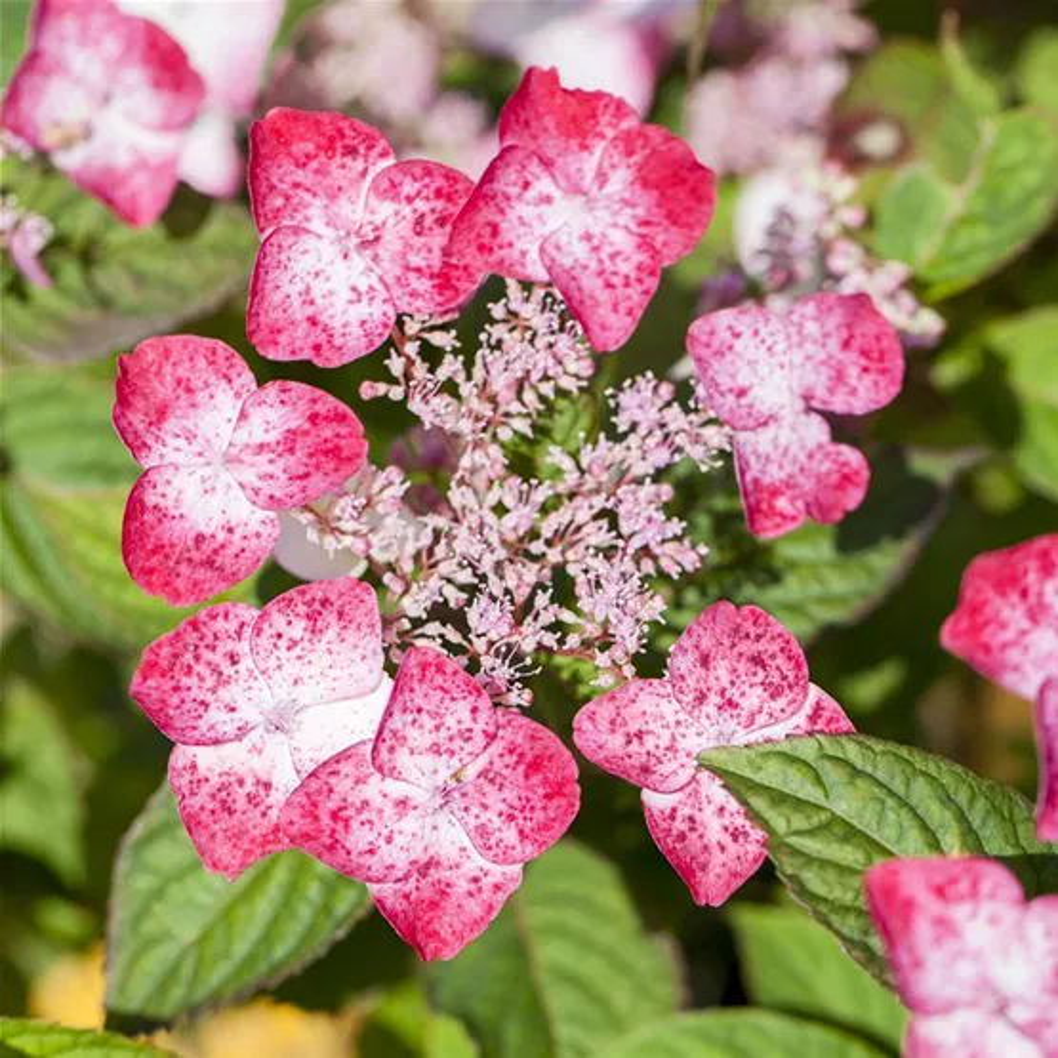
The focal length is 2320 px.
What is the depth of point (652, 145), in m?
0.28
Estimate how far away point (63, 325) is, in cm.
35.2
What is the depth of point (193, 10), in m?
0.37
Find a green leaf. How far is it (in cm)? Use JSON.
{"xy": [874, 820], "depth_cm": 26.4}
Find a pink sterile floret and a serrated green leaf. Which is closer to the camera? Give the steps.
Pink sterile floret: at (439, 803), depth ≈ 26.7 cm
Serrated green leaf: at (212, 921), depth ≈ 31.6 cm
Compare the depths: 26.7 < 31.6
Closer to the camera: pink sterile floret
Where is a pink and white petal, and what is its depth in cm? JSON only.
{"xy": [944, 927], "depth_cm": 24.3}
